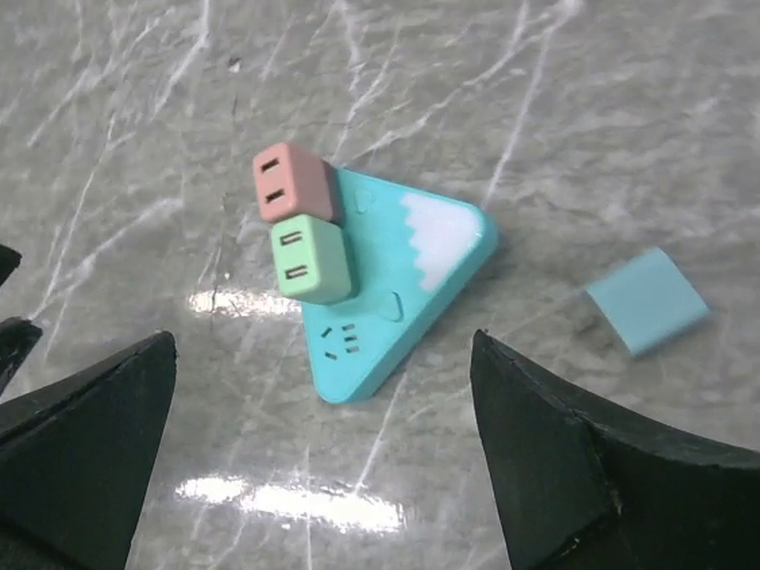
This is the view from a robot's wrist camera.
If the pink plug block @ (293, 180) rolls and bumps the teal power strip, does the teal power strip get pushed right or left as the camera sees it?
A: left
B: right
B
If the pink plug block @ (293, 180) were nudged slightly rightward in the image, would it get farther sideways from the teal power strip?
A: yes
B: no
B
